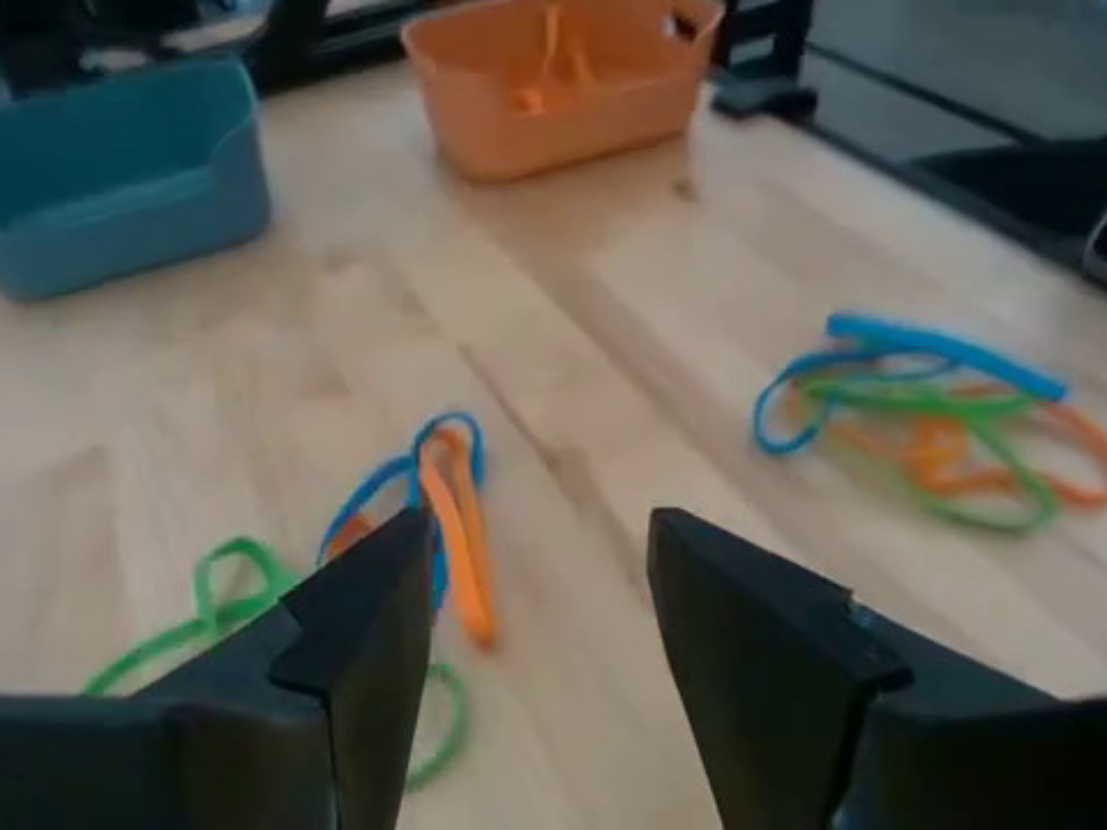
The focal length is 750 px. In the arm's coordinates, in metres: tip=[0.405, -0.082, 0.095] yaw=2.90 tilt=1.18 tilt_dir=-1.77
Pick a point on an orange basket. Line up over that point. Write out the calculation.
Orange basket: pixel (556, 79)
Going straight down, the gripper lands at: (568, 815)
Error right in the picture ≈ 0.029 m
Error up in the picture ≈ 0.396 m
Picture right, in the arm's axes = (cos(yaw), sin(yaw)) = (cos(2.90), sin(2.90)) = (-0.971, 0.239)
Picture up, in the arm's axes = (-sin(yaw), cos(yaw)) = (-0.239, -0.971)
Move = error right × picture right + error up × picture up = 0.029 × (-0.971, 0.239) + 0.396 × (-0.239, -0.971) = (-0.123, -0.378) m
New position = tip + move = (0.405, -0.082) + (-0.123, -0.378) = (0.282, -0.460) m
Distance to move = √((-0.123)² + (-0.378)²) = 0.398 m
Lined up to begin with (within 0.02 m)? 0.398 ≥ 0.02, so no
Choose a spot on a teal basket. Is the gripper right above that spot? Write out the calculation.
Teal basket: pixel (91, 183)
Going straight down, the gripper lands at: (568, 815)
Error right in the picture ≈ -0.229 m
Error up in the picture ≈ 0.315 m
Picture right, in the arm's axes = (cos(yaw), sin(yaw)) = (cos(2.90), sin(2.90)) = (-0.971, 0.239)
Picture up, in the arm's axes = (-sin(yaw), cos(yaw)) = (-0.239, -0.971)
Move = error right × picture right + error up × picture up = -0.229 × (-0.971, 0.239) + 0.315 × (-0.239, -0.971) = (0.147, -0.361) m
New position = tip + move = (0.405, -0.082) + (0.147, -0.361) = (0.552, -0.443) m
Distance to move = √(0.147² + (-0.361)²) = 0.390 m
Lined up (within 0.02 m)? 0.390 ≥ 0.02, so no
